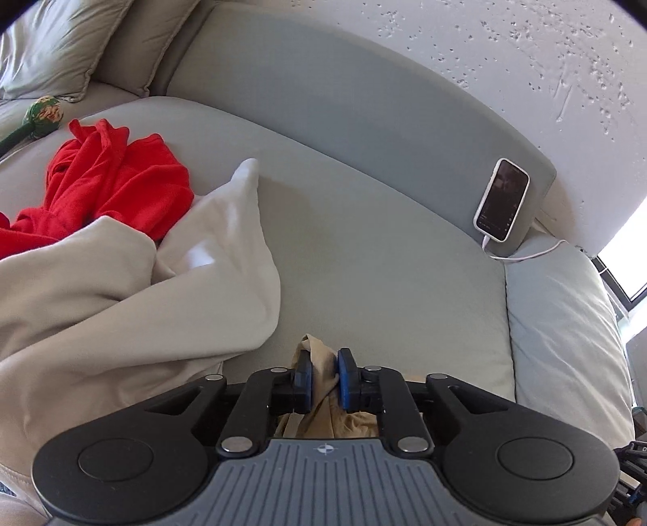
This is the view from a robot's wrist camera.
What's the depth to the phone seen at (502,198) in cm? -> 50.8 centimeters
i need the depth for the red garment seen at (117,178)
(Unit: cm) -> 21.3 centimeters
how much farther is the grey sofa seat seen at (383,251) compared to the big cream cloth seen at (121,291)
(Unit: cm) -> 27.0 centimeters
